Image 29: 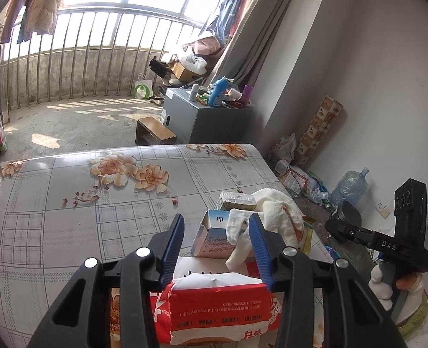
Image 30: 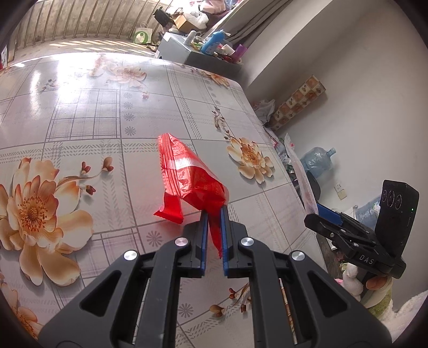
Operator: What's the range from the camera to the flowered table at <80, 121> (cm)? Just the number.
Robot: 13.9
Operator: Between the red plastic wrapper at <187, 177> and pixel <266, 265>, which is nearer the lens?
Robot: pixel <266, 265>
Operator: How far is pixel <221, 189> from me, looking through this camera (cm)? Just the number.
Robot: 11.4
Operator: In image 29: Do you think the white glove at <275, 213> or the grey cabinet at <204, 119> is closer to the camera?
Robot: white glove
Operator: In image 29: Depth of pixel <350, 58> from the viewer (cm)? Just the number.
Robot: 108.3
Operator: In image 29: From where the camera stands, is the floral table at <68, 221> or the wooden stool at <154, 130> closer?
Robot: floral table
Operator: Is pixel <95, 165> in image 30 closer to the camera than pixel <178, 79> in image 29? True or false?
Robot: true
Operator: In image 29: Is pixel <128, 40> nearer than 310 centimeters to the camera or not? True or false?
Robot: true
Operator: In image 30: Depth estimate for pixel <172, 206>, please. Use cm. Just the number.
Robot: 14.4
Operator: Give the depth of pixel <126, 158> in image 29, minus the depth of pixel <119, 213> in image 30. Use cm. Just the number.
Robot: 22.1
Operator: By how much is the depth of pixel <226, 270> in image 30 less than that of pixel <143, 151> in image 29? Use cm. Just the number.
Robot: 31.4
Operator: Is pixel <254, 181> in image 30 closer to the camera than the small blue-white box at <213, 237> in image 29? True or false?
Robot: false
